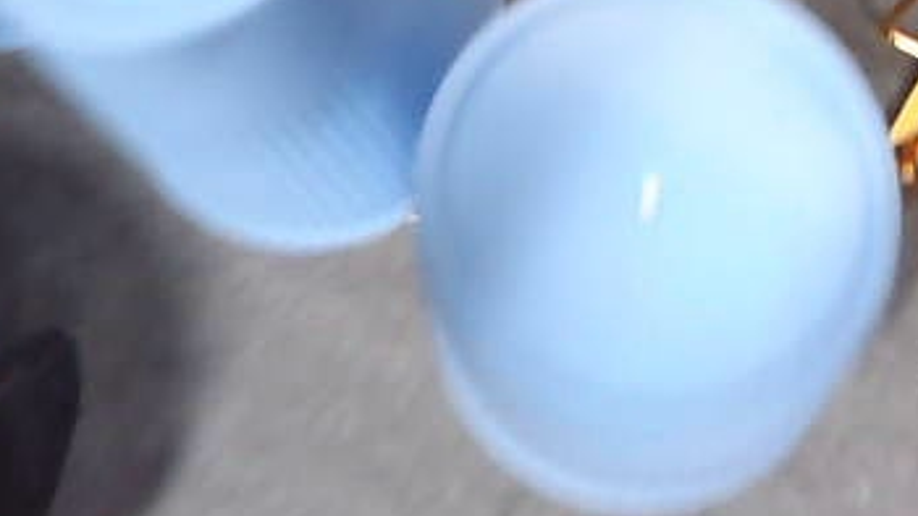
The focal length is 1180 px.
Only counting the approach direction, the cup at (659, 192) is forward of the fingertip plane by 1.9 centimetres.
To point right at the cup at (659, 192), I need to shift 1.8 centimetres to the right and 1.1 centimetres up.
